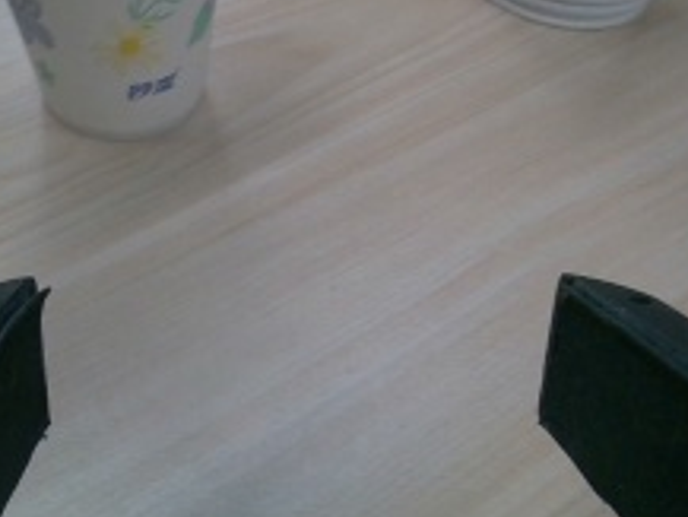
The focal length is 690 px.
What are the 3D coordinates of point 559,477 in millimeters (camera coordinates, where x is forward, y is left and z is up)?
(166, -48, -50)

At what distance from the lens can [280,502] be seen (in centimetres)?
14.9

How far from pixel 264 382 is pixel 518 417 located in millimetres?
61

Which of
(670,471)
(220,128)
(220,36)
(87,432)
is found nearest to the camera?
(670,471)

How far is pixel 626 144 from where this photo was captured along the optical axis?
0.788 ft

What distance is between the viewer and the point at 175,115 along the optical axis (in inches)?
8.26

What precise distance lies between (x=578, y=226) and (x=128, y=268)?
0.428ft

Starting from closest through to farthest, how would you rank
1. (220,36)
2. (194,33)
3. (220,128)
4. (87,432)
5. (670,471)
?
(670,471), (87,432), (194,33), (220,128), (220,36)

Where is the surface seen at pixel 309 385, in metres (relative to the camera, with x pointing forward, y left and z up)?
(0.168, 0.009, -0.031)

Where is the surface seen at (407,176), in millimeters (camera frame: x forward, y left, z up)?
(216, -18, 25)

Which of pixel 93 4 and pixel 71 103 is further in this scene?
pixel 71 103

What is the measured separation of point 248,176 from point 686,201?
133 mm

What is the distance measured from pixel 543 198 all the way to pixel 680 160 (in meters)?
0.05

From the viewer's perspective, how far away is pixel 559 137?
23.7cm

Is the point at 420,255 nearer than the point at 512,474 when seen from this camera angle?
No

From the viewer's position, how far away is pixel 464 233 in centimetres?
20.6

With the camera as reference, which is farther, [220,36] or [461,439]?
[220,36]

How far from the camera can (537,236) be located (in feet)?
0.69

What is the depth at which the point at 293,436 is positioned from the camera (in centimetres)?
15.9

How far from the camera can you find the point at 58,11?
16.4 centimetres

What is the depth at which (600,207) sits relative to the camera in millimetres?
221

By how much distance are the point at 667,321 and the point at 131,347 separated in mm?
119

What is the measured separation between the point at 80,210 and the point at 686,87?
21.2 centimetres
